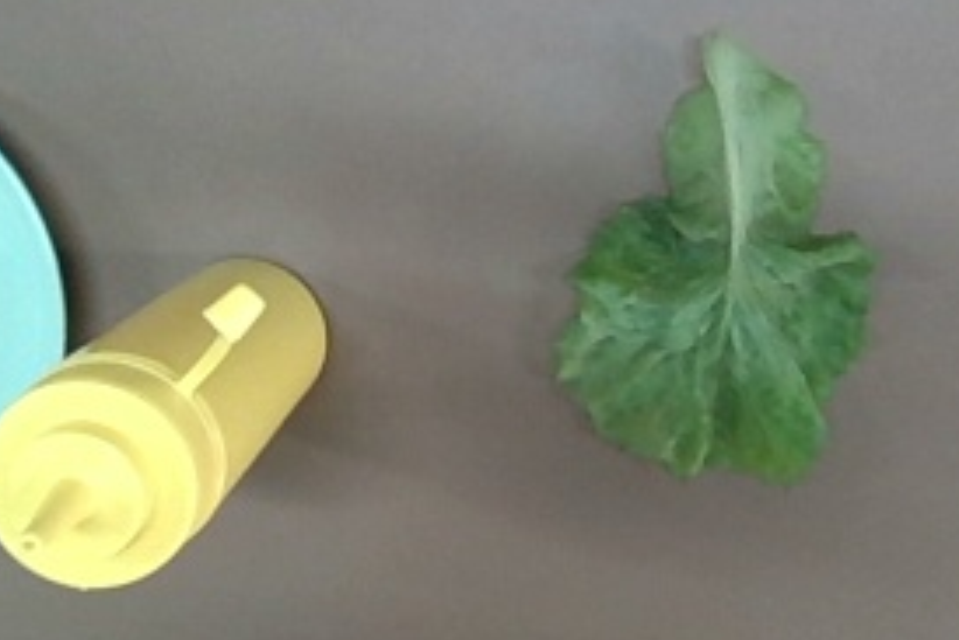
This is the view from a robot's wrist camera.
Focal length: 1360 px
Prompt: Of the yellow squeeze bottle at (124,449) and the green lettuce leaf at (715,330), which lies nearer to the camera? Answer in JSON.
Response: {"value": "yellow squeeze bottle"}

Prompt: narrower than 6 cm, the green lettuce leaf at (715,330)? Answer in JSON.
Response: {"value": false}

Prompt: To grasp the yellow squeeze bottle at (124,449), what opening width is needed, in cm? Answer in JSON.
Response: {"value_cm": 6.0}

